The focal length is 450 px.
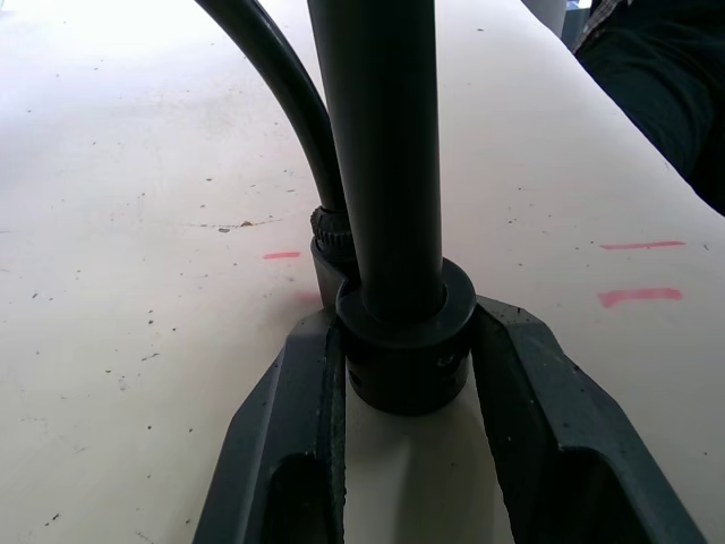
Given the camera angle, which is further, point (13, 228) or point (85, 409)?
point (13, 228)

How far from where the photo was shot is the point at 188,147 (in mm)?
205

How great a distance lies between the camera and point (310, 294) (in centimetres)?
12.6

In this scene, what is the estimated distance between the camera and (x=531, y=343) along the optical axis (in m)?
0.072

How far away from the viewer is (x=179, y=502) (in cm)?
8.7

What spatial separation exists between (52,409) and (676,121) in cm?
64.3

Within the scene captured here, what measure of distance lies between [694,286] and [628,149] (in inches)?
3.17

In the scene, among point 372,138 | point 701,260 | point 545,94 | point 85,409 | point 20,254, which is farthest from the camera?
point 545,94

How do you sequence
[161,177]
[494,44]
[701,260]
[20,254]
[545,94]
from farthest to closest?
[494,44]
[545,94]
[161,177]
[20,254]
[701,260]

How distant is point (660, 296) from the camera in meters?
0.118

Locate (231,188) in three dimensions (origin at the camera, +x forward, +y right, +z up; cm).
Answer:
(17.5, -5.2, 3.3)

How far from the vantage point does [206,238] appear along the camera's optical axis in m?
0.150

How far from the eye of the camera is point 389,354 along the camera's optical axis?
0.263 feet

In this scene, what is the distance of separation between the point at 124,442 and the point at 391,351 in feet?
0.213

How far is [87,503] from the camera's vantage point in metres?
0.088

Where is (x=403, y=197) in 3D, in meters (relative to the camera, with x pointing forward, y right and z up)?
(0.068, 0.006, 0.011)

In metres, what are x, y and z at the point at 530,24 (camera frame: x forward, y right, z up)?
(0.301, 0.114, 0.169)

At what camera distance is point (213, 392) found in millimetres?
105

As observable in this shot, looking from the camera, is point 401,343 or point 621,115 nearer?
point 401,343

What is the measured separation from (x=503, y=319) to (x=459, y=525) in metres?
0.039

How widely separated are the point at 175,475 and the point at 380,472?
0.139 feet

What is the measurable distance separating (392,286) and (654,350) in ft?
0.236

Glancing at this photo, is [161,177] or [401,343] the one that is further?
[161,177]
